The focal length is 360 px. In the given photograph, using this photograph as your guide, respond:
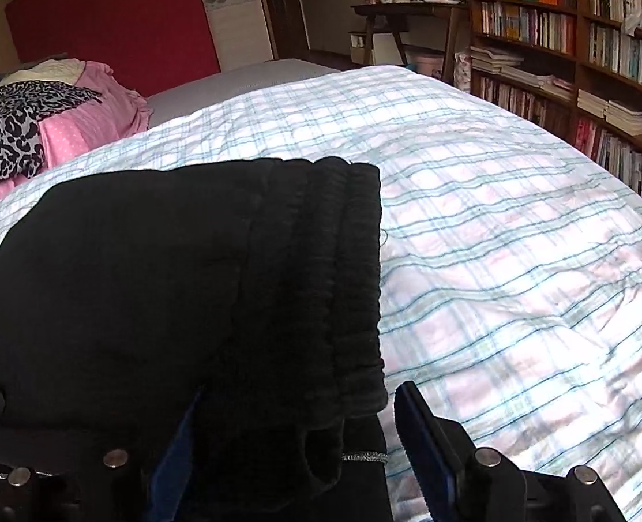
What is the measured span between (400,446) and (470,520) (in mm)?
69

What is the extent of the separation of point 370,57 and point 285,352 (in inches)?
131.50

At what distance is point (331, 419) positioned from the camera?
3.65 inches

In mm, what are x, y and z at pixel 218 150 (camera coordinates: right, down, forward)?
(-116, -130, 388)

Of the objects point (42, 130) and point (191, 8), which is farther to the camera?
point (191, 8)

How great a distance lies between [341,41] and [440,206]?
4156 millimetres

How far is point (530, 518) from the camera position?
0.178 feet

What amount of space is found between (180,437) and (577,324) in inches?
7.29

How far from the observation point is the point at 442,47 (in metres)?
2.333

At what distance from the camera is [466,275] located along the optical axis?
0.188 m

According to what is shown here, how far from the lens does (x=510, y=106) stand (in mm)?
1792

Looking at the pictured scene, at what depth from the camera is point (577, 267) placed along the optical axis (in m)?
0.175

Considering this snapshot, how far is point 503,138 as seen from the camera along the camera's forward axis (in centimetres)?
32.7

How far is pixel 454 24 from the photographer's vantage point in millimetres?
1741

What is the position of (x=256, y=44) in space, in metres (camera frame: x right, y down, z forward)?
(-0.607, -2.224, 3.098)

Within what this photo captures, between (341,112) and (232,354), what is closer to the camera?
(232,354)

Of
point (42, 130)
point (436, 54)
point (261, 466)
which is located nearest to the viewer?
point (261, 466)

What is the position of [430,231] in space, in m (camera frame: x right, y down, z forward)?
(0.070, -0.020, 0.221)

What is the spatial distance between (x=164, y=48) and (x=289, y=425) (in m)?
3.453

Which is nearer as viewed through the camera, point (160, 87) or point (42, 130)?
point (42, 130)

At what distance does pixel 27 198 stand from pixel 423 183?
1.880 feet

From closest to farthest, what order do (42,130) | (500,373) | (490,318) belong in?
(500,373), (490,318), (42,130)

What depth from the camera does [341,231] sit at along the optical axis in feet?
0.441
